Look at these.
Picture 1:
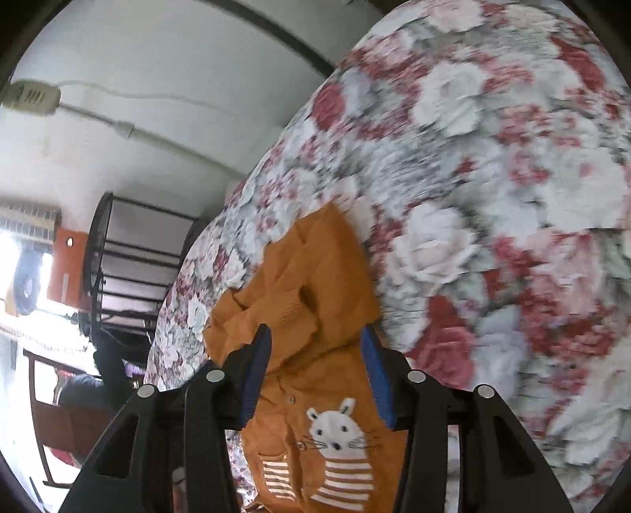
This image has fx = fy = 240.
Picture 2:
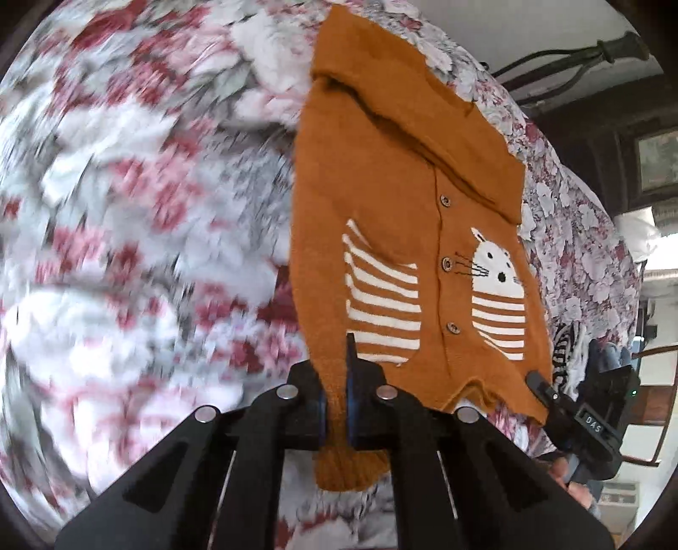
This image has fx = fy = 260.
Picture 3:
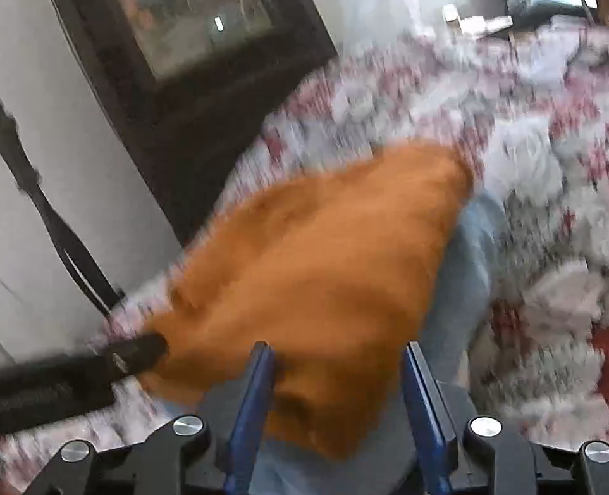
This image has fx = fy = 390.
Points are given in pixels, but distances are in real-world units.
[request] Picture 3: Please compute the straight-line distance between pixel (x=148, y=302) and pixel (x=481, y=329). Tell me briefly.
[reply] Straight line: 59.0 cm.
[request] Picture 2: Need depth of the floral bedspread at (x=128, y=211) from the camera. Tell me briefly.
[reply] About 10.6 cm.
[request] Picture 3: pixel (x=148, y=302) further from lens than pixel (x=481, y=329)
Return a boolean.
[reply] True
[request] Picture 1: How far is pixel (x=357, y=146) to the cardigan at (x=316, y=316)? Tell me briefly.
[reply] Just about 18.8 cm.
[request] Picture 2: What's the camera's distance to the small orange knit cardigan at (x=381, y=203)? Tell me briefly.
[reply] Approximately 18.6 cm.
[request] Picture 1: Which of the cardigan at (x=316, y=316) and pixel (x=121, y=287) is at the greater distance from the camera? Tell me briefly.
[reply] That would be pixel (x=121, y=287).
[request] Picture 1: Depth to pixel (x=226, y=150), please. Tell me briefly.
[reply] I'd say 68.0 cm.
